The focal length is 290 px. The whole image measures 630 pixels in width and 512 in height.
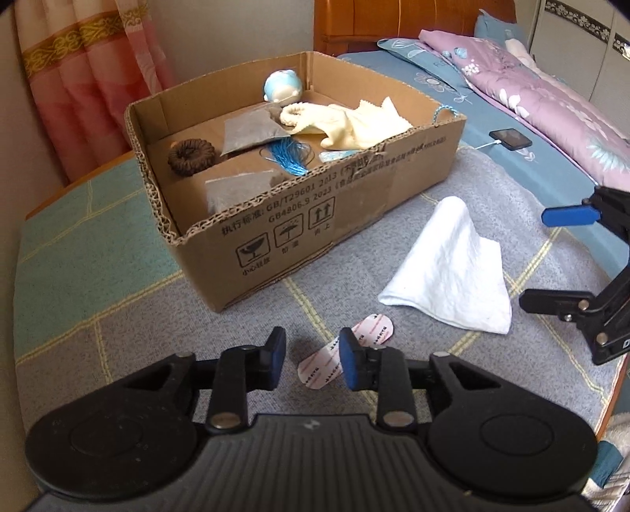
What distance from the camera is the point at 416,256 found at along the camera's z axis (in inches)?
7.53

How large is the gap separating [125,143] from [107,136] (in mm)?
52

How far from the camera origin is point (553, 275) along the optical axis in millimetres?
209

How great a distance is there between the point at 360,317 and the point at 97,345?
0.642 feet

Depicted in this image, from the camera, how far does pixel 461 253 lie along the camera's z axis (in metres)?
0.20

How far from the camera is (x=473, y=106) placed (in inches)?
27.25

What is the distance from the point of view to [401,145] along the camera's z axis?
0.18 m

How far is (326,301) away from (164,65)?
0.80 metres

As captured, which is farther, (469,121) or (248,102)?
(469,121)

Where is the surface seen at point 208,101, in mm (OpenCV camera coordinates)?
(-126, -202, 305)

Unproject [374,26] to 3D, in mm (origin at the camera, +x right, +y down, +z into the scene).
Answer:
(248, -948, 856)

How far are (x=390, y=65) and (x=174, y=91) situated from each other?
0.89 meters

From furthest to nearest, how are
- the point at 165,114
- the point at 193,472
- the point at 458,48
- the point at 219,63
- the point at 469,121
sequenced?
1. the point at 219,63
2. the point at 458,48
3. the point at 469,121
4. the point at 165,114
5. the point at 193,472

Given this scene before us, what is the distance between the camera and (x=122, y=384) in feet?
0.22

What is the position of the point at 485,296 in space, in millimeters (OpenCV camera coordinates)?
(127, 23, 188)

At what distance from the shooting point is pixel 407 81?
2.514 ft

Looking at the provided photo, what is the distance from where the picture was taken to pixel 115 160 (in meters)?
0.30

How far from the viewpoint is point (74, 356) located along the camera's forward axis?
162mm

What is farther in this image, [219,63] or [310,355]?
[219,63]

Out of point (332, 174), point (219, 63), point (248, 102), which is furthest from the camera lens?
point (219, 63)

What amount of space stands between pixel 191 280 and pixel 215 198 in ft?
0.25

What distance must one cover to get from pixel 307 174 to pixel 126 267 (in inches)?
6.70

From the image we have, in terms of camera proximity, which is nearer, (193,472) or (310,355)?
(193,472)
